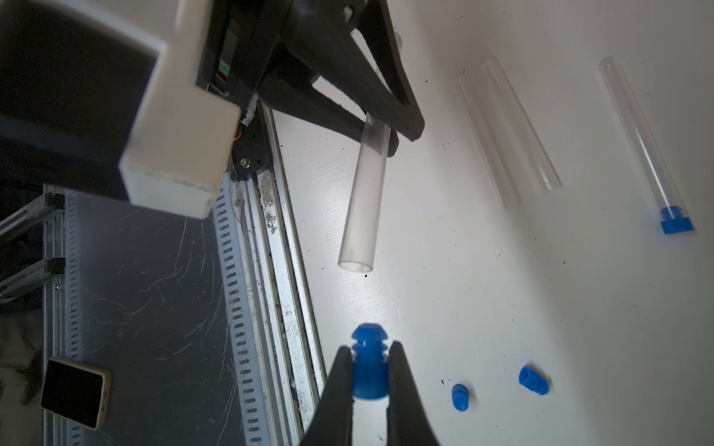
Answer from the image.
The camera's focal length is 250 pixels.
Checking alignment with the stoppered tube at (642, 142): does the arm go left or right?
The stoppered tube at (642, 142)? right.

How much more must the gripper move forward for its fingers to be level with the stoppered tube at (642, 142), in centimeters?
17.1 cm forward.

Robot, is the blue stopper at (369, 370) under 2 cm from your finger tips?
Yes

